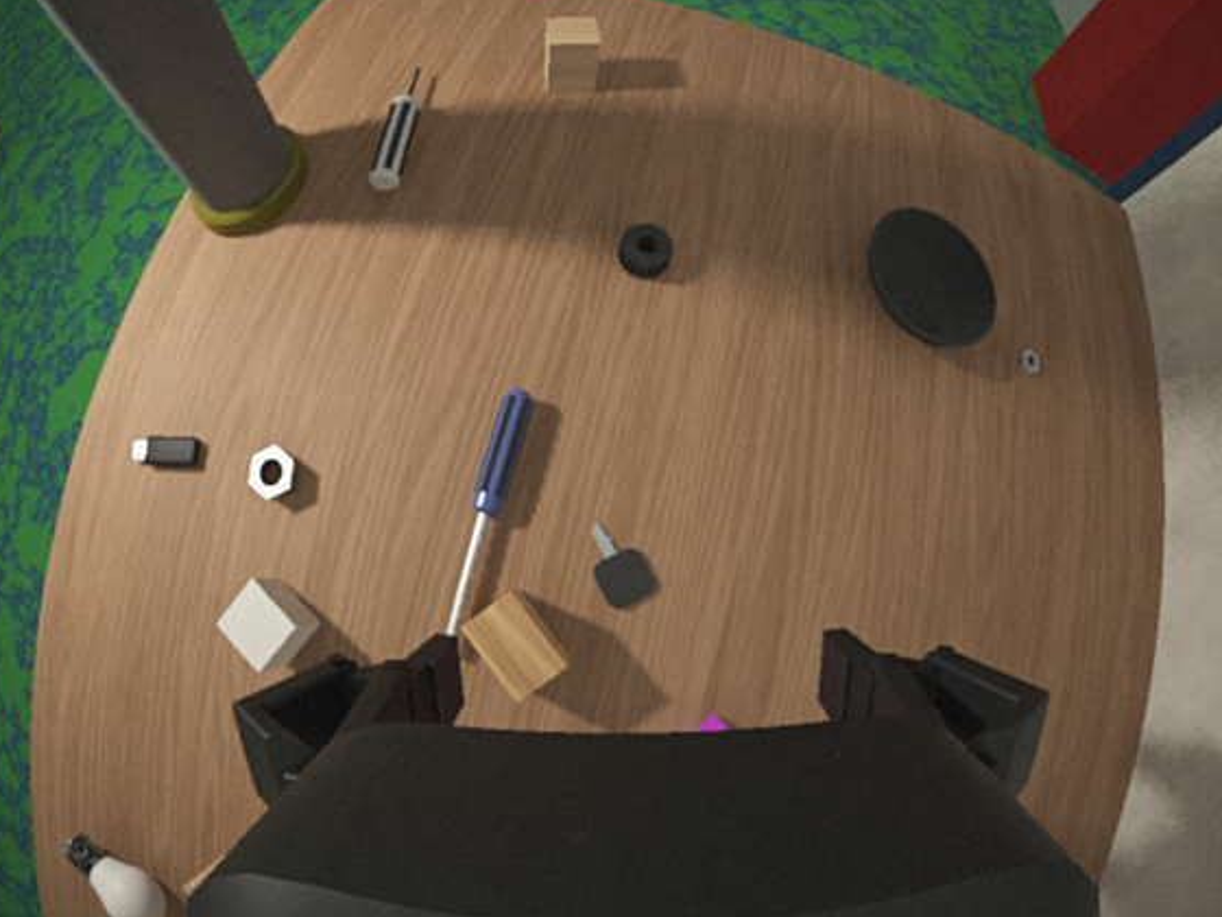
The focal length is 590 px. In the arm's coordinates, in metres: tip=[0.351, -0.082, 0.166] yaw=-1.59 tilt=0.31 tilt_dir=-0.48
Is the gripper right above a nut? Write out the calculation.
Nut: at (265, 470)
Spot straight below the gripper: (598, 625)
Gap right in the image ≈ -0.190 m
Gap up in the image ≈ 0.076 m
Image right, in the arm's axes = (cos(yaw), sin(yaw)) = (cos(-1.59), sin(-1.59)) = (-0.019, -1.000)
Image up, in the arm's axes = (-sin(yaw), cos(yaw)) = (1.000, -0.019)
Move = gap right × image right + gap up × image up = -0.190 × (-0.019, -1.000) + 0.076 × (1.000, -0.019) = (0.080, 0.189) m
Target = tip + move = (0.351, -0.082) + (0.080, 0.189) = (0.431, 0.107) m
Distance to move = √(0.080² + 0.189²) = 0.205 m
Lined up (within 0.02 m)? 0.205 ≥ 0.02, so no
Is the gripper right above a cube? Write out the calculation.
Cube: at (267, 623)
Spot straight below the gripper: (598, 625)
Gap right in the image ≈ -0.168 m
Gap up in the image ≈ -0.005 m
Image right, in the arm's axes = (cos(yaw), sin(yaw)) = (cos(-1.59), sin(-1.59)) = (-0.019, -1.000)
Image up, in the arm's axes = (-sin(yaw), cos(yaw)) = (1.000, -0.019)
Move = gap right × image right + gap up × image up = -0.168 × (-0.019, -1.000) + (-0.005) × (1.000, -0.019) = (-0.002, 0.168) m
Target = tip + move = (0.351, -0.082) + (-0.002, 0.168) = (0.349, 0.086) m
Distance to move = √((-0.002)² + 0.168²) = 0.168 m
Lined up (within 0.02 m)? 0.168 ≥ 0.02, so no
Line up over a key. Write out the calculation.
Key: at (620, 573)
Spot straight below the gripper: (598, 625)
Gap right in the image ≈ 0.011 m
Gap up in the image ≈ 0.028 m
Image right, in the arm's axes = (cos(yaw), sin(yaw)) = (cos(-1.59), sin(-1.59)) = (-0.019, -1.000)
Image up, in the arm's axes = (-sin(yaw), cos(yaw)) = (1.000, -0.019)
Move = gap right × image right + gap up × image up = 0.011 × (-0.019, -1.000) + 0.028 × (1.000, -0.019) = (0.028, -0.012) m
Target = tip + move = (0.351, -0.082) + (0.028, -0.012) = (0.379, -0.094) m
Distance to move = √(0.028² + (-0.012)²) = 0.030 m
Lined up before the move (within 0.02 m)? 0.030 ≥ 0.02, so no
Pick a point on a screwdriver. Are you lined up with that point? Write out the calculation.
Screwdriver: at (494, 483)
Spot straight below the gripper: (598, 625)
Gap right in the image ≈ -0.054 m
Gap up in the image ≈ 0.072 m
Image right, in the arm's axes = (cos(yaw), sin(yaw)) = (cos(-1.59), sin(-1.59)) = (-0.019, -1.000)
Image up, in the arm's axes = (-sin(yaw), cos(yaw)) = (1.000, -0.019)
Move = gap right × image right + gap up × image up = -0.054 × (-0.019, -1.000) + 0.072 × (1.000, -0.019) = (0.073, 0.053) m
Target = tip + move = (0.351, -0.082) + (0.073, 0.053) = (0.424, -0.029) m
Distance to move = √(0.073² + 0.053²) = 0.090 m
Lined up (within 0.02 m)? 0.090 ≥ 0.02, so no
